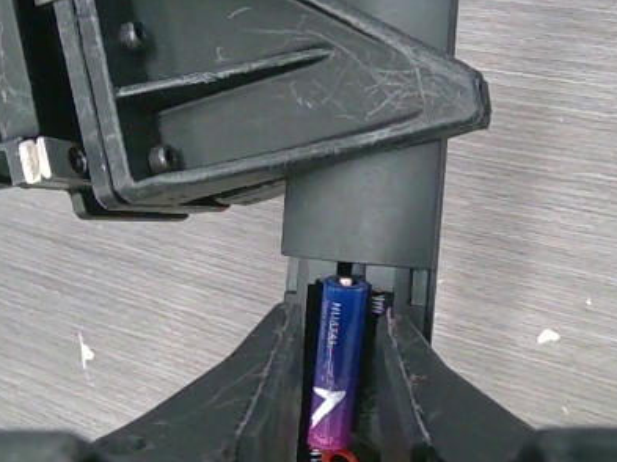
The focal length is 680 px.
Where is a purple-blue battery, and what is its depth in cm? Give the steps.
Position in the image: (344, 302)
Edge pixels: (329, 449), (346, 277)
Apparent span = √((346 − 329)² + (449 − 277)²) = 173 px
Real span ≈ 3.8 cm
Distance = focal length × real span / apparent span = 680 × 3.8 / 173 = 14.9 cm
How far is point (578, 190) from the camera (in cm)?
36.3
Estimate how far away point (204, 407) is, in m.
0.089
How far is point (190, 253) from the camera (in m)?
0.423
